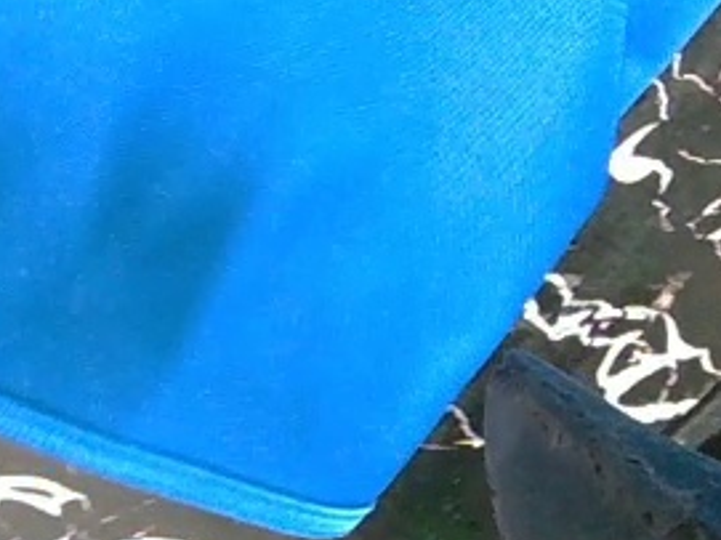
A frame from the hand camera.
How much farther the surface at (219, 533) is than the surface at (105, 35) from the camera: 110 millimetres.
The distance from the camera to the surface at (445, 33) comes out to 182 millimetres.
In the comparison between the surface at (434, 352) and the surface at (639, 525), the closer to the camera is the surface at (639, 525).
Taking depth into account, the surface at (70, 251) and the surface at (333, 240) are 45 millimetres apart.
